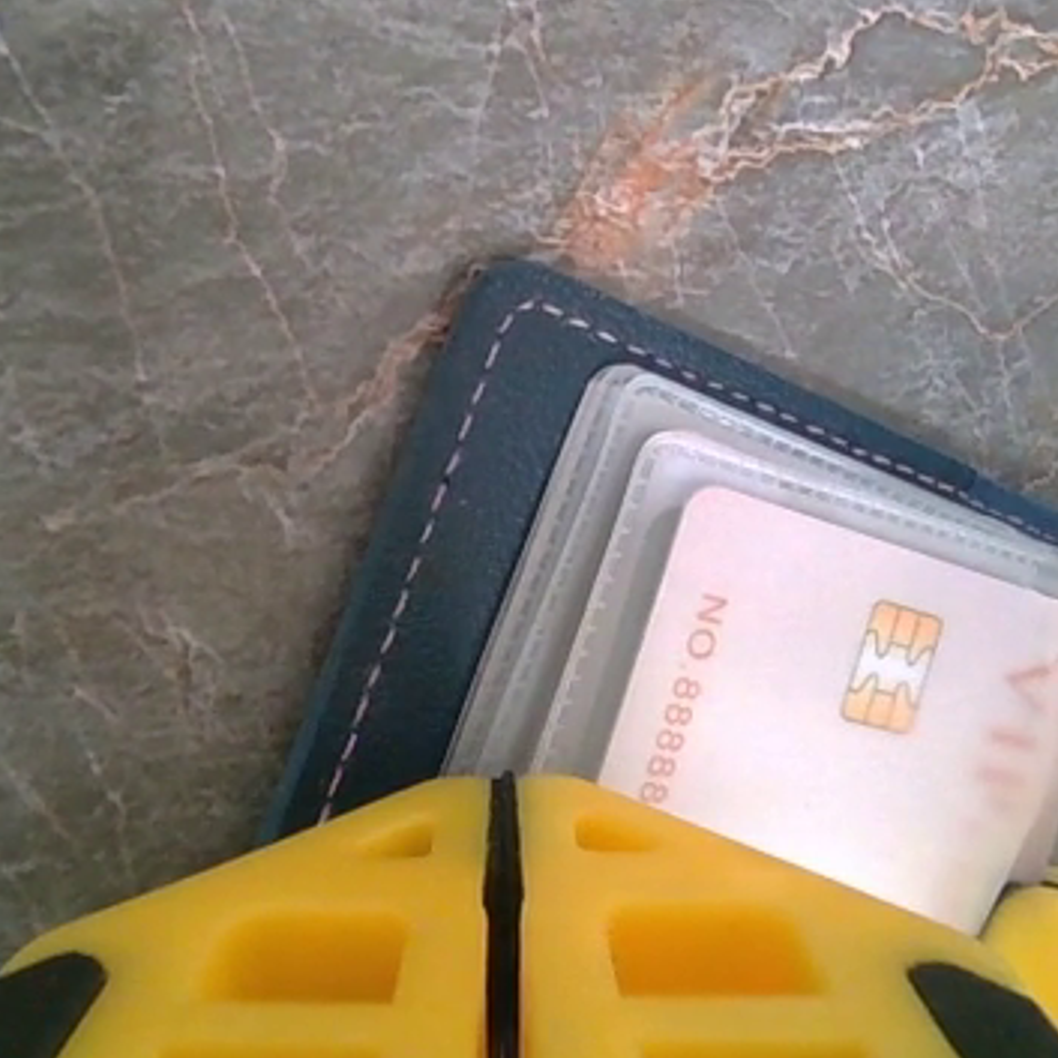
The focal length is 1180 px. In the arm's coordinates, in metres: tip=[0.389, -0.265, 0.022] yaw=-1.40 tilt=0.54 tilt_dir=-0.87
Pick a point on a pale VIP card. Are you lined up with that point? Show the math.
Pale VIP card: at (864, 708)
Spot straight below the gripper: (451, 781)
Gap right in the picture ~ 0.038 m
Gap up in the picture ~ 0.003 m
Picture right, in the arm's axes = (cos(yaw), sin(yaw)) = (cos(-1.40), sin(-1.40)) = (0.170, -0.985)
Picture up, in the arm's axes = (-sin(yaw), cos(yaw)) = (0.985, 0.170)
Move = gap right * picture right + gap up * picture up = 0.038 * (0.170, -0.985) + 0.003 * (0.985, 0.170) = (0.009, -0.037) m
New position = tip + move = (0.389, -0.265) + (0.009, -0.037) = (0.398, -0.302) m
Length of the move = sqrt(0.009**2 + (-0.037)**2) = 0.038 m
Lined up (within 0.02 m)? 0.038 >= 0.02, so no
